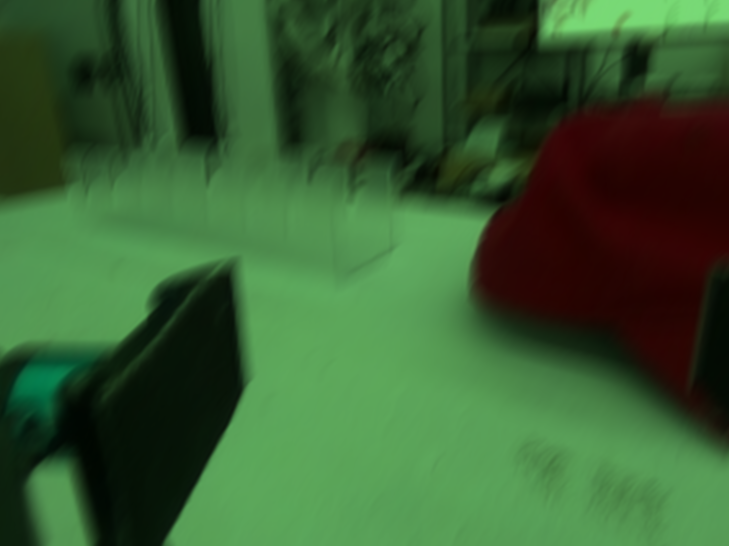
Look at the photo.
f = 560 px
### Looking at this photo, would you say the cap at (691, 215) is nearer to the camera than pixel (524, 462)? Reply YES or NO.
NO

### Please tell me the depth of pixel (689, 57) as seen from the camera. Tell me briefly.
The z-distance from the camera to pixel (689, 57) is 2604 mm.

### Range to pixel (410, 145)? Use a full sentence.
In this image, the depth of pixel (410, 145) is roughly 3689 mm.

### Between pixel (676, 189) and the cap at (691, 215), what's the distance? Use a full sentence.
The cap at (691, 215) lies at a distance from pixel (676, 189) of about 13 mm.

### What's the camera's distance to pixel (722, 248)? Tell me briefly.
Pixel (722, 248) is at a depth of 217 mm.

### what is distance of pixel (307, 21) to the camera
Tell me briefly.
In camera coordinates, pixel (307, 21) has a depth of 3155 mm.

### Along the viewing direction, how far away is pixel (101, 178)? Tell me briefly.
The camera depth at pixel (101, 178) is 480 mm.

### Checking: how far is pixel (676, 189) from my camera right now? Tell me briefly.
The distance between the lens and pixel (676, 189) is 233 mm.

